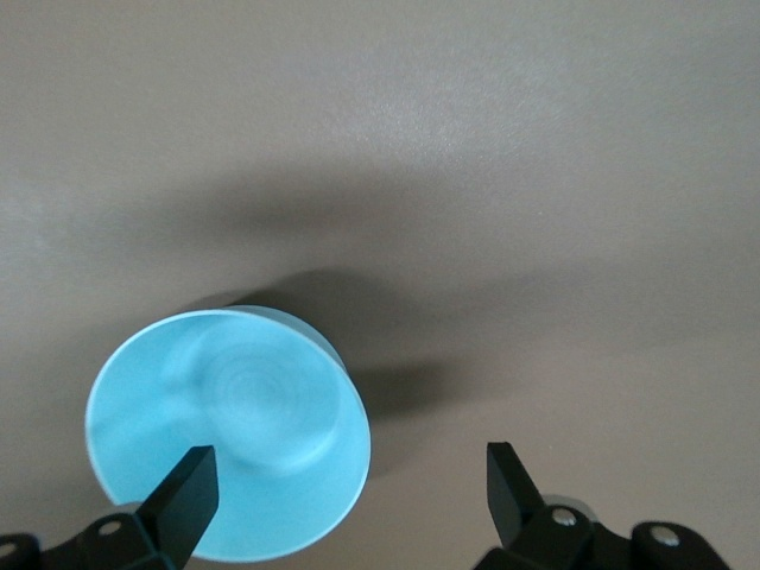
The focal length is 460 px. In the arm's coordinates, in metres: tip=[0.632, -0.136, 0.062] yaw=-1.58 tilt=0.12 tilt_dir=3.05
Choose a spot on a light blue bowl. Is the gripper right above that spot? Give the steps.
Light blue bowl: pixel (244, 380)
Spot straight below the gripper: (361, 373)
Offset right in the image ≈ -0.059 m
Offset up in the image ≈ -0.004 m
Image right, in the arm's axes = (cos(yaw), sin(yaw)) = (cos(-1.58), sin(-1.58)) = (-0.009, -1.000)
Image up, in the arm's axes = (-sin(yaw), cos(yaw)) = (1.000, -0.009)
Move = offset right × image right + offset up × image up = -0.059 × (-0.009, -1.000) + (-0.004) × (1.000, -0.009) = (-0.003, 0.059) m
Target = tip + move = (0.632, -0.136) + (-0.003, 0.059) = (0.629, -0.077) m
Length of the move = √((-0.003)² + 0.059²) = 0.059 m
Lined up (within 0.02 m)? 0.059 ≥ 0.02, so no
